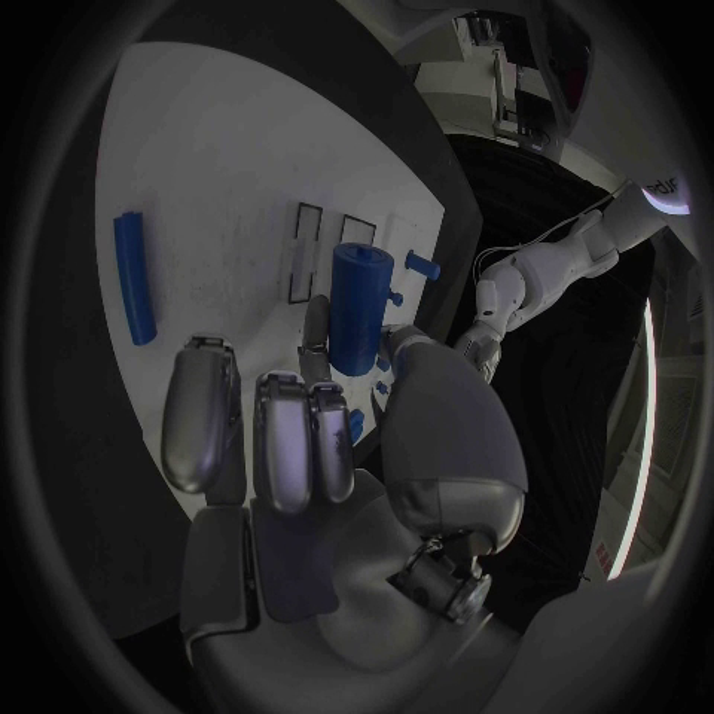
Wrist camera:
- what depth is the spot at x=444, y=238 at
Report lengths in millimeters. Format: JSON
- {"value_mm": 326}
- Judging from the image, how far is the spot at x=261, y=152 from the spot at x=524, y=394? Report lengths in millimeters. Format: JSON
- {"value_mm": 926}
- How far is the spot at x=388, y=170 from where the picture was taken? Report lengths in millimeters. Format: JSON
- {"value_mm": 164}
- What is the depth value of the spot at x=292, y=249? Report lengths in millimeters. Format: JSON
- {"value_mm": 122}
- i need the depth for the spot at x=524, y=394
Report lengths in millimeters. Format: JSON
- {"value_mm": 610}
